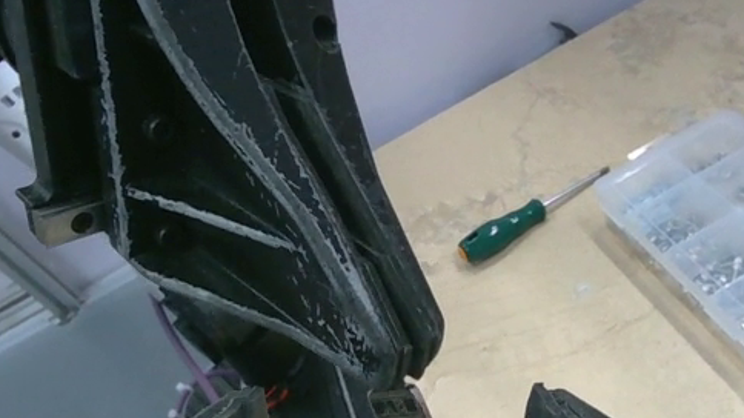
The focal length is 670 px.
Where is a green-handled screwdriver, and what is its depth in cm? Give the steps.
Position in the image: (498, 231)
Edges: (461, 255), (608, 171)
Span in the image = √((608 − 461)² + (255 − 171)²) = 169 px
Actual span ≈ 16.0 cm
Distance from the camera = focal length × actual span ÷ span in the image = 670 × 16.0 ÷ 169 = 63.4 cm
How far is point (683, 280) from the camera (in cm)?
46.8
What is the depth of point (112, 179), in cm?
16.0
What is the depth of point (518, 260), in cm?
59.3
